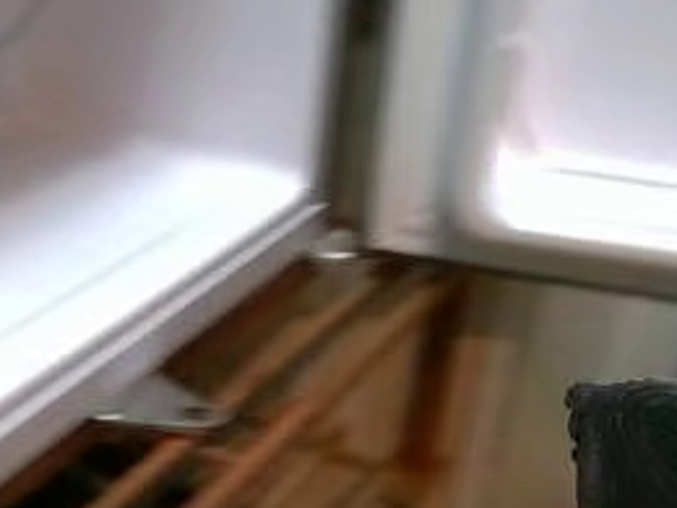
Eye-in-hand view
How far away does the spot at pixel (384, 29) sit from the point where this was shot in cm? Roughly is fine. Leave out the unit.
50

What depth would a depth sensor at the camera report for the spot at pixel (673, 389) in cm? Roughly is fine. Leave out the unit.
10

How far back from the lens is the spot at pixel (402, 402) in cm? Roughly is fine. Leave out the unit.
70

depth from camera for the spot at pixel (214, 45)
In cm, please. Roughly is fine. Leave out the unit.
54

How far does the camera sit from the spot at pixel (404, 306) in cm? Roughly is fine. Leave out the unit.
61

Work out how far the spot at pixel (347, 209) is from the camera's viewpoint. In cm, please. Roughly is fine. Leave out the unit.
56

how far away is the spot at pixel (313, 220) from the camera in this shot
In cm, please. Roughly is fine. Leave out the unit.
55

